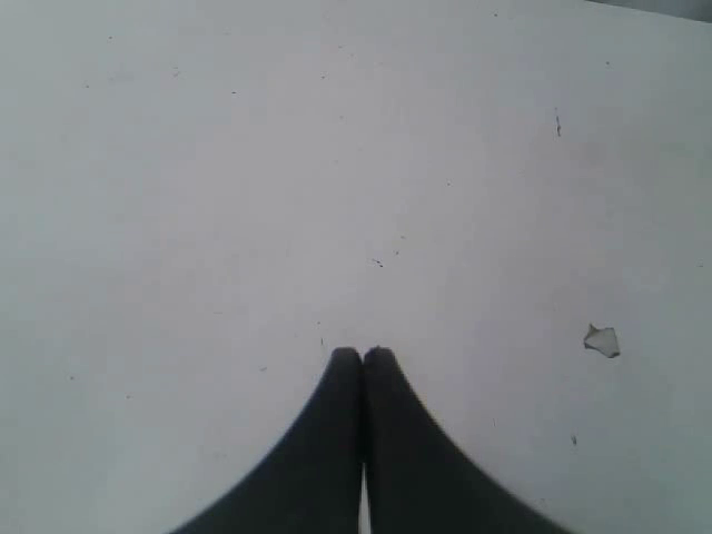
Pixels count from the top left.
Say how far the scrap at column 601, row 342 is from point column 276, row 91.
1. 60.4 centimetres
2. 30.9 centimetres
2.
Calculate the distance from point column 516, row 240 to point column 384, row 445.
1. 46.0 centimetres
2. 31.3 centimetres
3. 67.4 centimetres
2.
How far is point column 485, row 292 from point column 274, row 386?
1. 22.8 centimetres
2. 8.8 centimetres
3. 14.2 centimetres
3.
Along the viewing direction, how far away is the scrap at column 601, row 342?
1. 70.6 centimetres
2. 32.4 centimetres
2.
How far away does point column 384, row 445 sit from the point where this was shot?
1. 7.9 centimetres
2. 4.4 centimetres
1.
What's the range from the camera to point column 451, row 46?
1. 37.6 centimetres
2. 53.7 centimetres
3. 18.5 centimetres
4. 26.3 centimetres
2.
